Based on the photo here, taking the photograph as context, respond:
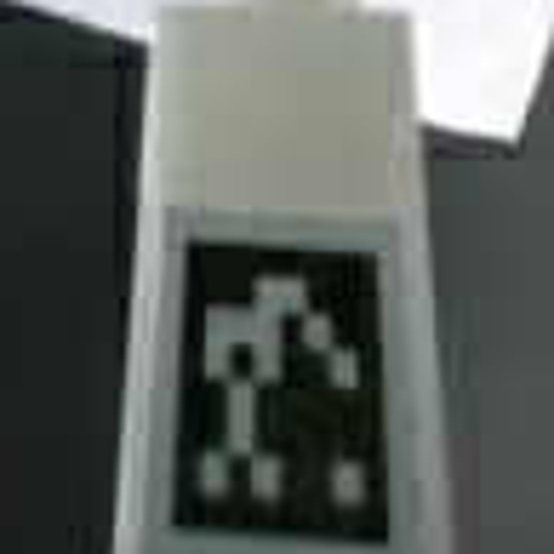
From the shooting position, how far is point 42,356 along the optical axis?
246 mm

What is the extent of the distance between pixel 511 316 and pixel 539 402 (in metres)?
0.023

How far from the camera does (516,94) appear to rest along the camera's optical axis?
0.183 meters

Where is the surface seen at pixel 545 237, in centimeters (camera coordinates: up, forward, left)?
(0.6, 23.9, -6.9)

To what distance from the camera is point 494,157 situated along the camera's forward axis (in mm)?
228

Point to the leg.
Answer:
(282,391)

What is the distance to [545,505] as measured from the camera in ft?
0.926

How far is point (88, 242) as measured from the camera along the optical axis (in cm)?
23.1

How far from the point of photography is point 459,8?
0.175 metres

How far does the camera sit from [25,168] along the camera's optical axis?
220 mm

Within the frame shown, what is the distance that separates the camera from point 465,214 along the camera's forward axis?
23.4cm

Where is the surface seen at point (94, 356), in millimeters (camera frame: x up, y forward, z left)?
(-12, 247, 51)

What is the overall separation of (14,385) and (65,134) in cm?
5.4
